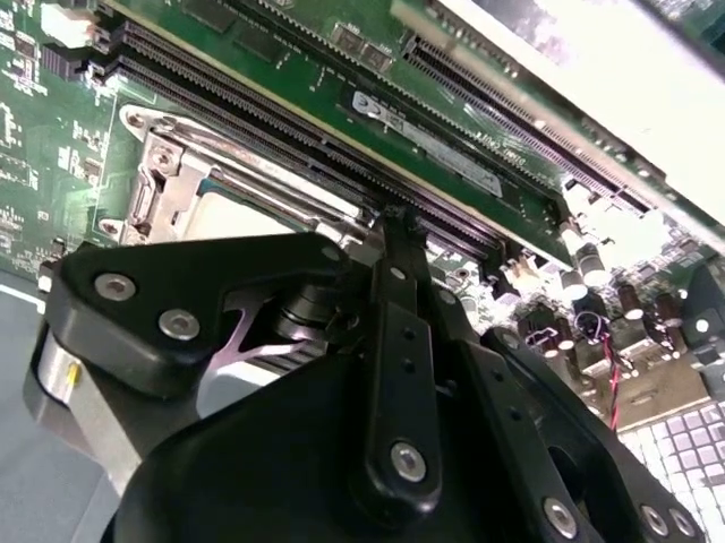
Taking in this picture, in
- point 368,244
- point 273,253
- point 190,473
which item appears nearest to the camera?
point 190,473

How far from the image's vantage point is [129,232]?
171mm

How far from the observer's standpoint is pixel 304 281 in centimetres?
10.2

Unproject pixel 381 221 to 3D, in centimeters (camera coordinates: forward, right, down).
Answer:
(14.5, 0.7, -1.5)

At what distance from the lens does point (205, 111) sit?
0.132 meters

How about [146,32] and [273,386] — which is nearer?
[273,386]

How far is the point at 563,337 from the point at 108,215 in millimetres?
186

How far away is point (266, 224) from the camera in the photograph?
157mm

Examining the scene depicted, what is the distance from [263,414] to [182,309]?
23mm

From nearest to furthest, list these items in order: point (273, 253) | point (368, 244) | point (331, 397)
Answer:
point (331, 397)
point (273, 253)
point (368, 244)

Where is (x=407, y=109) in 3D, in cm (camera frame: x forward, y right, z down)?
(12.2, 1.3, -4.4)

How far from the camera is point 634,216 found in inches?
5.80

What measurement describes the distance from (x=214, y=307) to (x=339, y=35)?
7.9cm

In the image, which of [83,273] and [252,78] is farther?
[252,78]

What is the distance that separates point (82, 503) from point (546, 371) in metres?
0.182

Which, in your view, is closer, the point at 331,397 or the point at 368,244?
the point at 331,397

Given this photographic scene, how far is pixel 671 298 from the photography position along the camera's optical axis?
0.169 meters

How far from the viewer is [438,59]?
108mm

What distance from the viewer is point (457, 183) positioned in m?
0.114

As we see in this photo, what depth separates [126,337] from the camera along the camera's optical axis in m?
0.066

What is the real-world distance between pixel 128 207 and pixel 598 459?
168 millimetres

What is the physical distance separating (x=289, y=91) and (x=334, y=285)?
0.148ft

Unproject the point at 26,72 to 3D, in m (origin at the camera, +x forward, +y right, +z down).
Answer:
(0.133, -0.100, -0.059)
